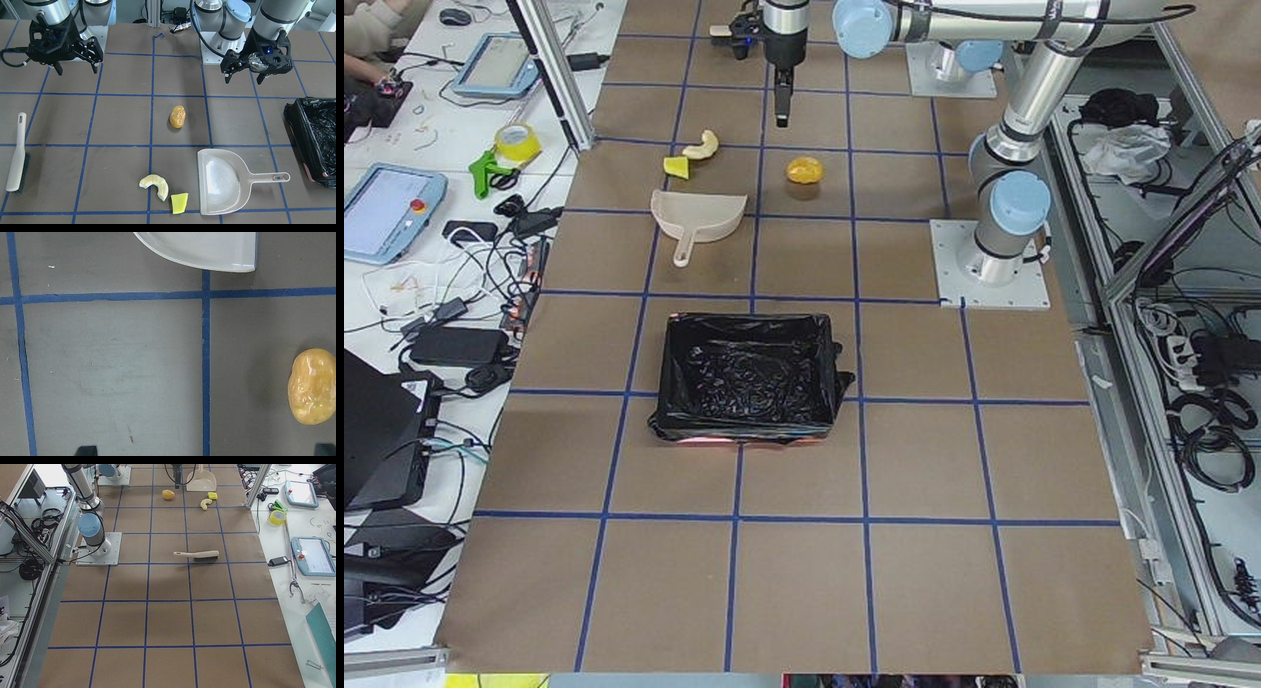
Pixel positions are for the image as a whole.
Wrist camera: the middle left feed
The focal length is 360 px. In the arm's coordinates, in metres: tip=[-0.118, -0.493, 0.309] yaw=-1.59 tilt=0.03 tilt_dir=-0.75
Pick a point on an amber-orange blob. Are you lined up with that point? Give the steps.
Amber-orange blob: pixel (317, 385)
Where the gripper would land: (190, 345)
Error right in the image: about 0.149 m
Error up in the image: about -0.043 m
Image right, in the arm's axes = (cos(yaw), sin(yaw)) = (cos(-1.59), sin(-1.59)) = (-0.019, -1.000)
Image up, in the arm's axes = (-sin(yaw), cos(yaw)) = (1.000, -0.019)
Move = error right * image right + error up * image up = 0.149 * (-0.019, -1.000) + (-0.043) * (1.000, -0.019) = (-0.046, -0.148) m
Goal = tip + move = (-0.118, -0.493) + (-0.046, -0.148) = (-0.164, -0.641) m
Length of the move = sqrt((-0.046)^2 + (-0.148)^2) = 0.155 m
Lined up (within 0.02 m)? 0.155 >= 0.02, so no
